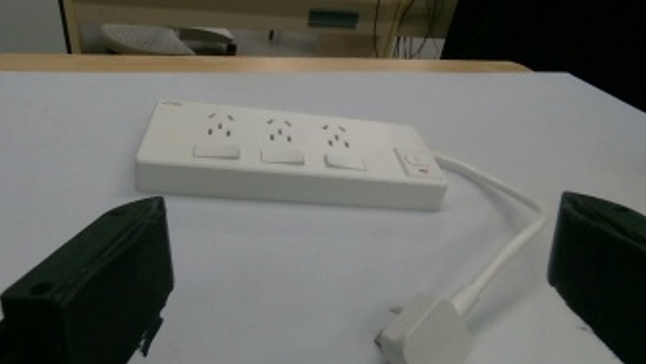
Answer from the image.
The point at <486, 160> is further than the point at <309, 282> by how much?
6.3 in
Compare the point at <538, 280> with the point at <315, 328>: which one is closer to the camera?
the point at <315, 328>
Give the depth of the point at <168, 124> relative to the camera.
11.6 in
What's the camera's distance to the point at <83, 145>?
11.7 in
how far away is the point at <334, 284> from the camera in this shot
9.4 in
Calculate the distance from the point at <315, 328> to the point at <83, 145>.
8.4 in
